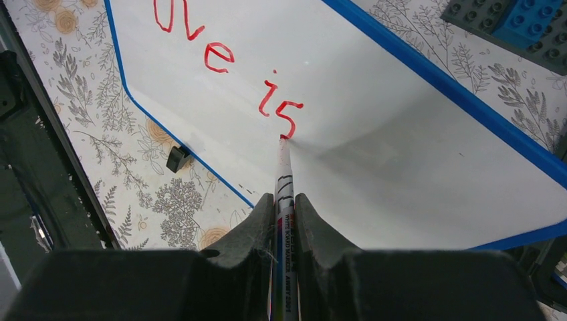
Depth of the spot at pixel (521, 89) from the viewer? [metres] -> 0.276m, roughly.
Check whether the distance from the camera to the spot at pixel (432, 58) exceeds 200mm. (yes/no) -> Yes
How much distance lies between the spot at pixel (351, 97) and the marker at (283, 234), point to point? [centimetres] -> Approximately 7.4cm.
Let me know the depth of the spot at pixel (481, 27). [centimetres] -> About 27.1cm from the camera.
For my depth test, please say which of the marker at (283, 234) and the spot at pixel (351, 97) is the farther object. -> The spot at pixel (351, 97) is further.
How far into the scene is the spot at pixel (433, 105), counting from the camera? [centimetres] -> Around 12.0cm.
